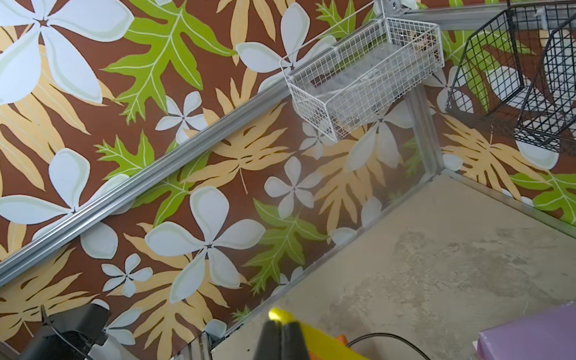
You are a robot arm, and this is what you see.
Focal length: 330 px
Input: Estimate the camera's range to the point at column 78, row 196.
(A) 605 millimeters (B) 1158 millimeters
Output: A
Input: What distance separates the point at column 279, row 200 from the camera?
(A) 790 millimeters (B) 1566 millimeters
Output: A
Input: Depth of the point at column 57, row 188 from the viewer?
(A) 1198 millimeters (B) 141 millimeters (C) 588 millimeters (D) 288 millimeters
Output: C
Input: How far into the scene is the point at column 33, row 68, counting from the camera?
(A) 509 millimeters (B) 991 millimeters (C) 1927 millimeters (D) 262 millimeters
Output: A
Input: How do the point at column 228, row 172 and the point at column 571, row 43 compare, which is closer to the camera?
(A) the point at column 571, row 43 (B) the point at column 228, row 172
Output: A
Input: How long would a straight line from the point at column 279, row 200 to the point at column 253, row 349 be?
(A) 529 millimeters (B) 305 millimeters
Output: B
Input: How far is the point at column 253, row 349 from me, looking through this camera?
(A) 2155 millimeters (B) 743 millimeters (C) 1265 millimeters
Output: B
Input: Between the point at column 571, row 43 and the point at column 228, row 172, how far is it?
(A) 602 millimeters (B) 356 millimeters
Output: A
